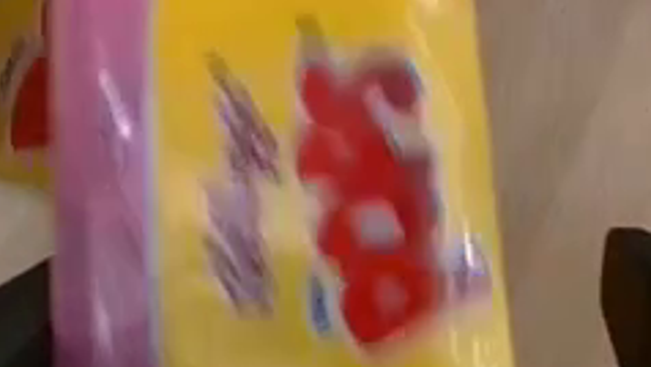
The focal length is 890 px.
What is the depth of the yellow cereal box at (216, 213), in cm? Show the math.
Actual size ≈ 3.8 cm
Edge pixels: (56, 213), (496, 213)
Apparent size = 496 - 56 = 440 px
Distance from the camera = focal length * actual size / apparent size = 890 * 3.8 / 440 = 7.7 cm
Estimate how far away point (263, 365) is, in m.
0.07
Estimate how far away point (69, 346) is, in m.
0.08
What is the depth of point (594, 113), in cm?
19.3
